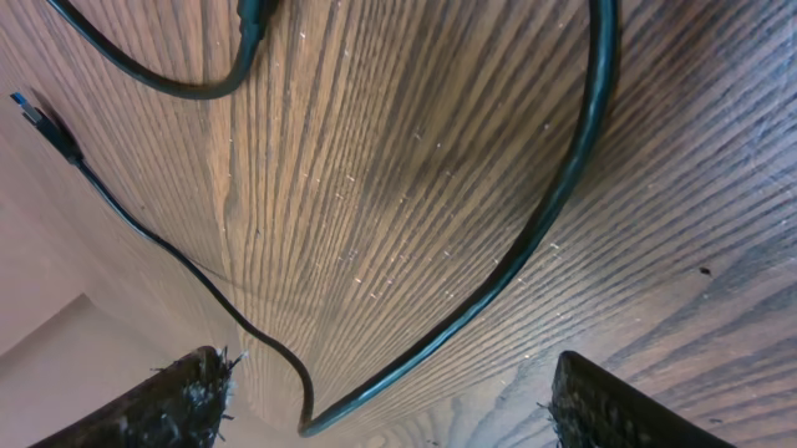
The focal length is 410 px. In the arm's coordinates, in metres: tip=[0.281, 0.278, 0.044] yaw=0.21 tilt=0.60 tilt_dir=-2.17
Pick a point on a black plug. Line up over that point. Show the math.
Black plug: pixel (51, 130)
Spot straight below the gripper: (472, 219)
Offset right in the picture: about -0.244 m
Offset up in the picture: about -0.039 m, ignoring height (the point only appears above the landing spot because of the viewpoint)
Picture right, in the arm's axes = (cos(yaw), sin(yaw)) = (cos(0.21), sin(0.21)) = (0.978, 0.208)
Picture up, in the arm's axes = (-sin(yaw), cos(yaw)) = (-0.208, 0.978)
Move = offset right * picture right + offset up * picture up = -0.244 * (0.978, 0.208) + (-0.039) * (-0.208, 0.978) = (-0.231, -0.089) m
New position = tip + move = (0.281, 0.278) + (-0.231, -0.089) = (0.050, 0.189) m
Length of the move = sqrt((-0.231)^2 + (-0.089)^2) = 0.248 m
Lined up before the move (within 0.02 m)? 0.248 >= 0.02, so no
